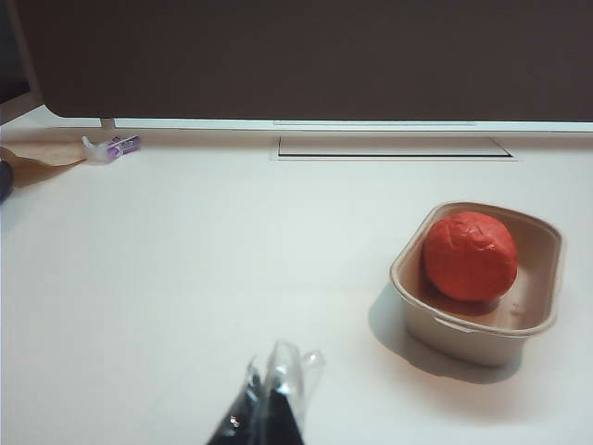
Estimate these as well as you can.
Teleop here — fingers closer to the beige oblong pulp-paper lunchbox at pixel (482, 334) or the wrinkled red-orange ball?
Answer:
The beige oblong pulp-paper lunchbox
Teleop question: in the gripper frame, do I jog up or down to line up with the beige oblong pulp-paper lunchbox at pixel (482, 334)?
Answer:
Down
